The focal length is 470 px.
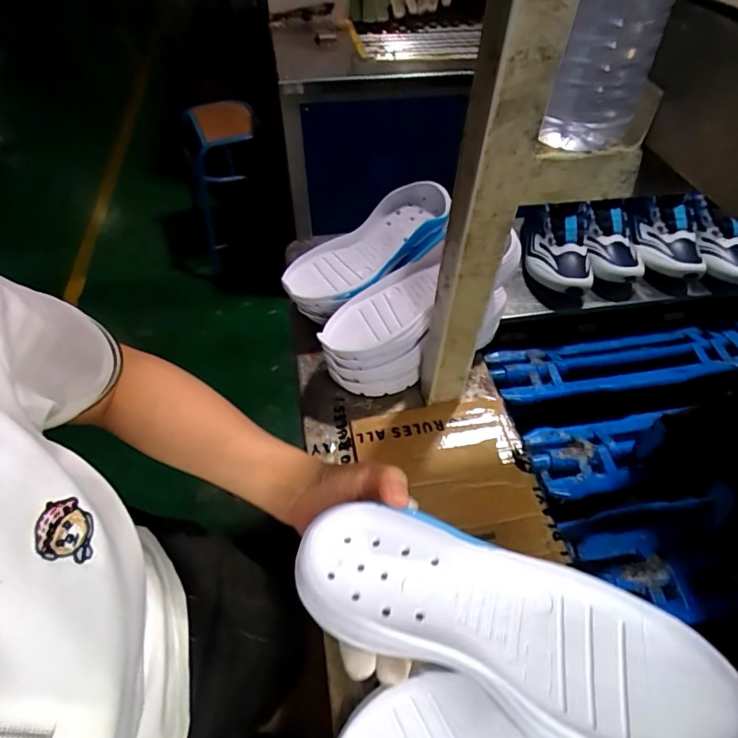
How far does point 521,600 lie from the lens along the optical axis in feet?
0.91

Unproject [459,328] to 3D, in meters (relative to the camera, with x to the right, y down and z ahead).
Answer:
(0.088, -0.040, 0.457)

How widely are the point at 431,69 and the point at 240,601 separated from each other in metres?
1.39

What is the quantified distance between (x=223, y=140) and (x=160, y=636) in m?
1.55

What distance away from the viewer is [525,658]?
0.26 metres

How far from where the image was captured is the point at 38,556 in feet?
0.71

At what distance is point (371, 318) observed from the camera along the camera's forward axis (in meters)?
0.54

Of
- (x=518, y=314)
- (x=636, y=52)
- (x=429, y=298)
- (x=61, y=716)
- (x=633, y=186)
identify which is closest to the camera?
(x=61, y=716)

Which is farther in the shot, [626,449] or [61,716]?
[626,449]

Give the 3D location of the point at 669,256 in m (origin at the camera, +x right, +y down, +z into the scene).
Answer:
(0.441, -0.166, 0.692)

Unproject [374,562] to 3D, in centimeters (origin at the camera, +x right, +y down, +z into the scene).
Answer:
(0.3, 11.9, 29.0)

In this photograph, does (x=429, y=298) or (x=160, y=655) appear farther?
(x=429, y=298)

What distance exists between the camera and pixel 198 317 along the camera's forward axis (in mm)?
1847

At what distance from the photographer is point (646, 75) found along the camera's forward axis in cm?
30.6

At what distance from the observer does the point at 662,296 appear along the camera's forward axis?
712 mm

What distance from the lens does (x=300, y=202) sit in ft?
5.14

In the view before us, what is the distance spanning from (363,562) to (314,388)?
0.30 meters

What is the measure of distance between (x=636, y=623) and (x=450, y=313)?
10.95 inches

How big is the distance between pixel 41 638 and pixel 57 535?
0.04 m

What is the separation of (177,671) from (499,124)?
1.600 ft

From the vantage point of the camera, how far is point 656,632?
262 millimetres

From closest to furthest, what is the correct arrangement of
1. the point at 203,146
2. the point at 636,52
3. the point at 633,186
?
the point at 636,52, the point at 633,186, the point at 203,146

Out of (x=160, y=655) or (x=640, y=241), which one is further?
(x=640, y=241)
